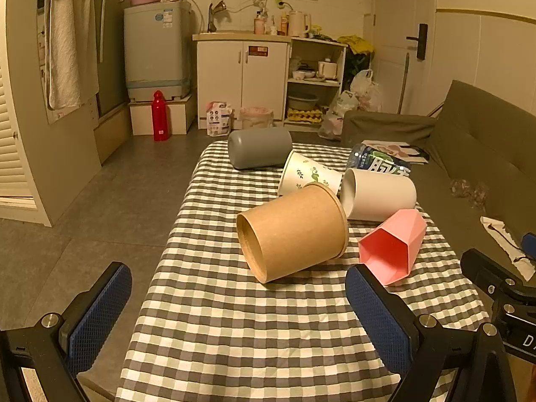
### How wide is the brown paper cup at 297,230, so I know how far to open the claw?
7.3 centimetres wide.

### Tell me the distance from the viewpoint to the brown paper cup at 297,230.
About 22.4 centimetres from the camera.

